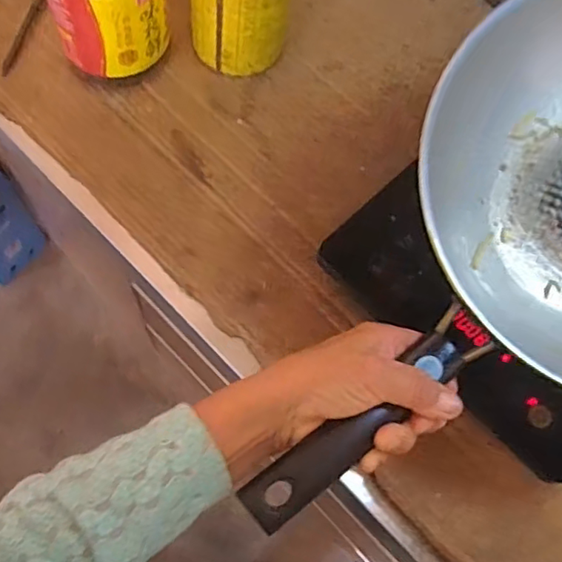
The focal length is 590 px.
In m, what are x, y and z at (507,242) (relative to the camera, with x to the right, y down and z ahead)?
(0.175, -0.025, 0.501)

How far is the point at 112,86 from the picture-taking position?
61.4 centimetres

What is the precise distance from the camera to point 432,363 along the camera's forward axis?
0.372 meters

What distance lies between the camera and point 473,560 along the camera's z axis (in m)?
0.485

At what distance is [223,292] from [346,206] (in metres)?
0.151

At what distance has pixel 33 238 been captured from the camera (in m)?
1.272

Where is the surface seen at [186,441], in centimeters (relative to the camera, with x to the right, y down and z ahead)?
(-5.7, 9.5, 32.7)

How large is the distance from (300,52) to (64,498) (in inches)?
20.88

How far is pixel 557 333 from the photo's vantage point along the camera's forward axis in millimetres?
476

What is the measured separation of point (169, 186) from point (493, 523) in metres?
0.430

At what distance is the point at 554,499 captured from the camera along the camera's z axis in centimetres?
52.2

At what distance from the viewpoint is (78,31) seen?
0.547 m

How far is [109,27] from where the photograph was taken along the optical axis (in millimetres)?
542

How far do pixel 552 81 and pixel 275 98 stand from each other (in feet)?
0.846

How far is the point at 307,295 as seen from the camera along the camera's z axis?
1.833 ft

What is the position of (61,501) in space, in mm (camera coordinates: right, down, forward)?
(-125, 126, 304)

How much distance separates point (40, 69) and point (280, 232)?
307mm
